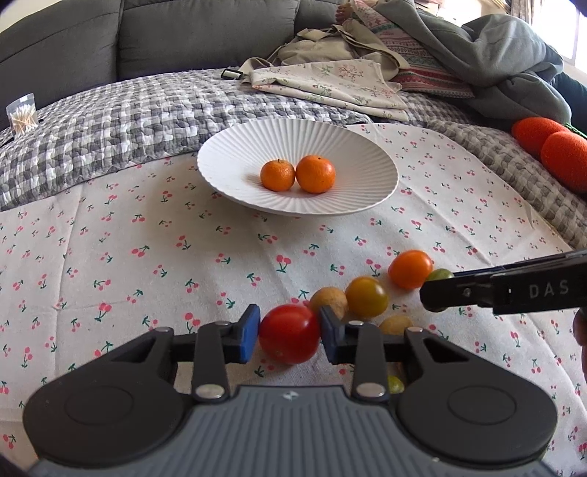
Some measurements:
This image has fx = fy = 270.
1. If a loop walks image rows from top to bottom, which of the orange tomato at column 410, row 269 or the small orange fruit at column 314, row 171 does it hit first?
The small orange fruit
2. If a strip of tape covers one side edge of the picture far enough to hide the orange tomato at column 410, row 269 but not the small orange fruit at column 314, row 171, which edge is it on: right or left?
Right
3. If the picture were mirrored vertically, on which side of the small orange fruit at column 314, row 171 would the orange tomato at column 410, row 269 show up, left or right?
Right
